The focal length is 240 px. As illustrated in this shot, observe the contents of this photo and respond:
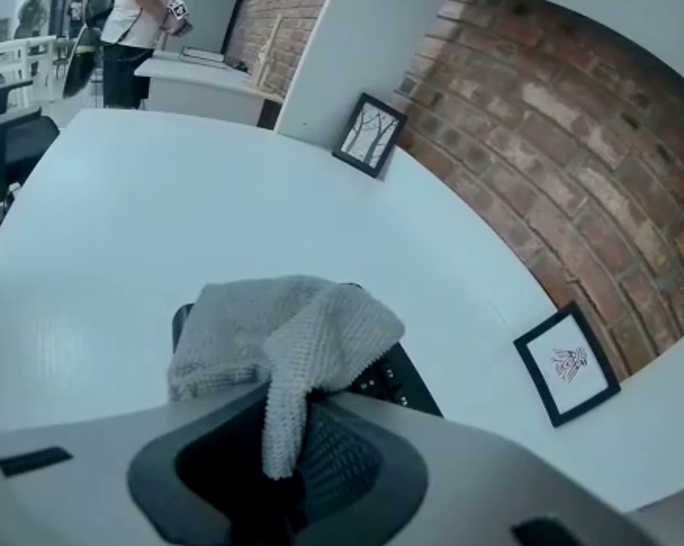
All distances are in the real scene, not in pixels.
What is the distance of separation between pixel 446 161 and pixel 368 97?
22.2 centimetres

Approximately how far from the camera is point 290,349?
0.097 metres

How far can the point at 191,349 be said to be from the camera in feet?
0.332

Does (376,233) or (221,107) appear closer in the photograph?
(376,233)

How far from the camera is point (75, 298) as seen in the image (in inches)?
3.50

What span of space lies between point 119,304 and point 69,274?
46mm

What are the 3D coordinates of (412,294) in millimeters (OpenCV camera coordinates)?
(81, 25, 274)

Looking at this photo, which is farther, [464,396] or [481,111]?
[481,111]

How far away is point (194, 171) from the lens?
0.224m

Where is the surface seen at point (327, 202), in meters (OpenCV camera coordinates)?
(-0.018, -0.097, 0.319)

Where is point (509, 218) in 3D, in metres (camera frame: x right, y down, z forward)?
(0.331, -0.103, 0.429)

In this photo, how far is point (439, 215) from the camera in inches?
17.89

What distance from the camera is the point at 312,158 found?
1.364 ft

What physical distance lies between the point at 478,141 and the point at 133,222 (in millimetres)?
599

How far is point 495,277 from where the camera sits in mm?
391

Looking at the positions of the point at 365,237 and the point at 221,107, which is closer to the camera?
the point at 365,237

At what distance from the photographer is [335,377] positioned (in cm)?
9.8

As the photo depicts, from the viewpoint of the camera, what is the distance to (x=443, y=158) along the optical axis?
508 millimetres

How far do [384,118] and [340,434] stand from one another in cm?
56.9

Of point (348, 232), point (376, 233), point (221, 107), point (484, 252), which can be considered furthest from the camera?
point (221, 107)

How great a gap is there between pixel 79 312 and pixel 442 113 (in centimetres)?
68.8

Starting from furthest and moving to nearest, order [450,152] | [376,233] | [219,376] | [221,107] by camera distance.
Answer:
[221,107], [450,152], [376,233], [219,376]
